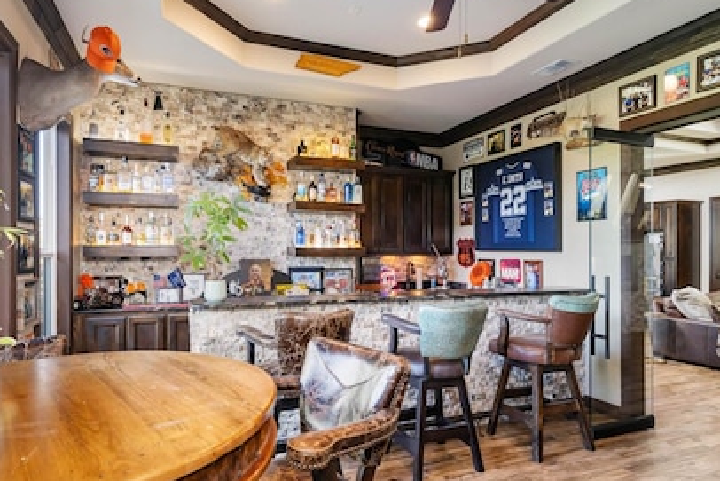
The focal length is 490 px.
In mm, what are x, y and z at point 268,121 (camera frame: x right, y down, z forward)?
(-993, -1294, 5273)

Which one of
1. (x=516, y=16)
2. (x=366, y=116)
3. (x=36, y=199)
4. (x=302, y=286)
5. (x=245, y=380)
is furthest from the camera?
(x=366, y=116)

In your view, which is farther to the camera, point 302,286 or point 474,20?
point 302,286

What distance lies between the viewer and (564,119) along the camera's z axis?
4563 millimetres

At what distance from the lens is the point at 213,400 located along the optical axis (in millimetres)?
1169

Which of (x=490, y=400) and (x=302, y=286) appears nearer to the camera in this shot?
(x=490, y=400)

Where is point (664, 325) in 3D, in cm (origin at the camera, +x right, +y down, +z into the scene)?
(372, 104, 599)

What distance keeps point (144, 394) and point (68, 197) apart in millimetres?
3627

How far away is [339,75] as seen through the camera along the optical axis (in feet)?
15.3

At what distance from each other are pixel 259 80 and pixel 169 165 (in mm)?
1276

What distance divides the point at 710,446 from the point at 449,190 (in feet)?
13.3

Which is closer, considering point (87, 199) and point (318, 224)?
point (87, 199)

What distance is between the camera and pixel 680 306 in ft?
19.2

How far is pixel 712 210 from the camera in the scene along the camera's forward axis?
7963mm

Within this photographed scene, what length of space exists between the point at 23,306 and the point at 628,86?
4717mm

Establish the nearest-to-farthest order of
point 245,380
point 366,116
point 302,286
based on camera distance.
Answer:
1. point 245,380
2. point 302,286
3. point 366,116

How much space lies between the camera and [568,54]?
395 centimetres

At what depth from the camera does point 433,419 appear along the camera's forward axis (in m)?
3.48

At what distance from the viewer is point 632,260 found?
4.00 m

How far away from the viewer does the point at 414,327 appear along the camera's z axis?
9.66ft

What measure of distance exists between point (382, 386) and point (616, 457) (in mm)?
2493

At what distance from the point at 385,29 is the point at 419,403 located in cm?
303

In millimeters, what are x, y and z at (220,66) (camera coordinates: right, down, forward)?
(-1245, -1557, 4332)
